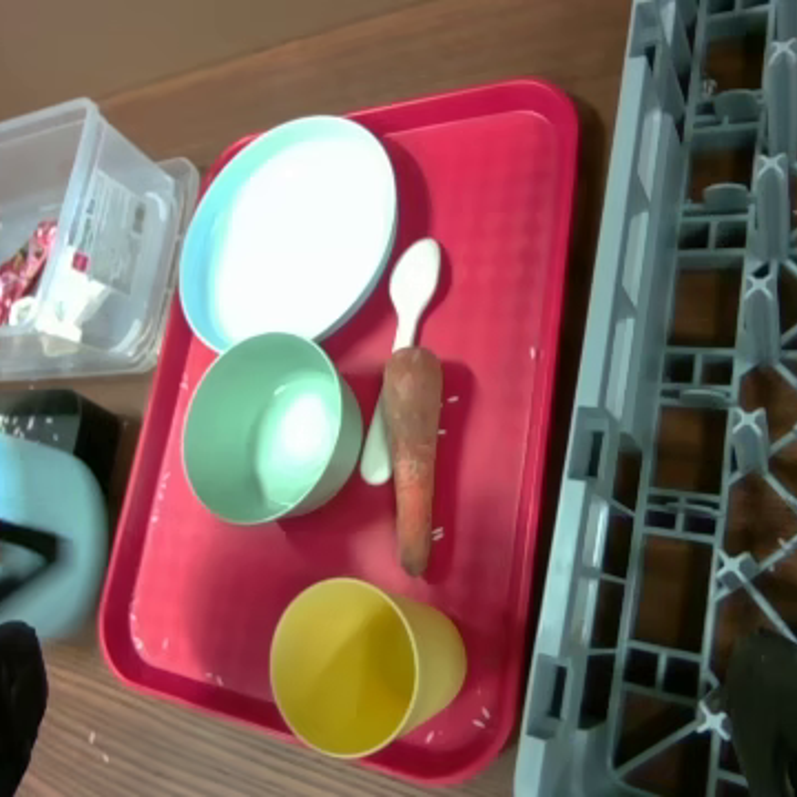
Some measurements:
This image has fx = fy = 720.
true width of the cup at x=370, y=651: 8.7 cm
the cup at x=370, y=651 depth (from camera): 37.5 cm
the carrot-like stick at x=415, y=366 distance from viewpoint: 40.3 cm
